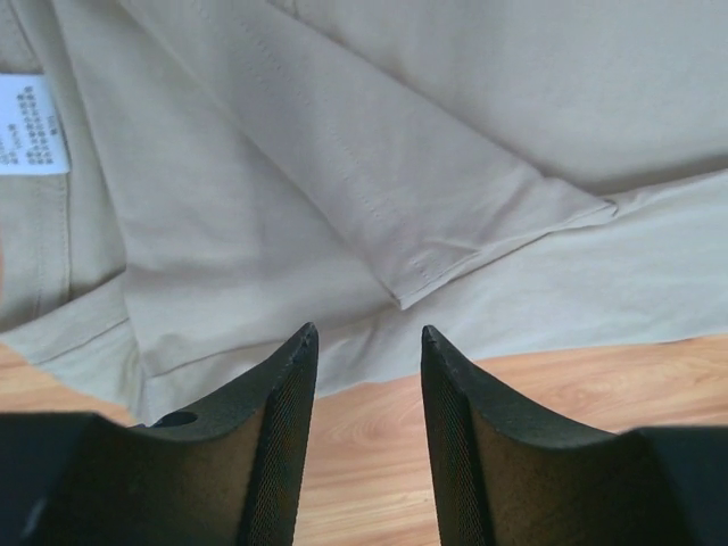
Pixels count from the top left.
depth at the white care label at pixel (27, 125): 14.2 centimeters
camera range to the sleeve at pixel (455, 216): 18.4 centimeters
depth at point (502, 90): 16.4 centimeters
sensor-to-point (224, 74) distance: 14.5 centimeters
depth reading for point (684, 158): 19.4 centimeters
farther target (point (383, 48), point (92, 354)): point (92, 354)
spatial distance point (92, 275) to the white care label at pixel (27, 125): 5.9 centimeters
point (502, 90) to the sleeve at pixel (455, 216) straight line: 5.1 centimeters
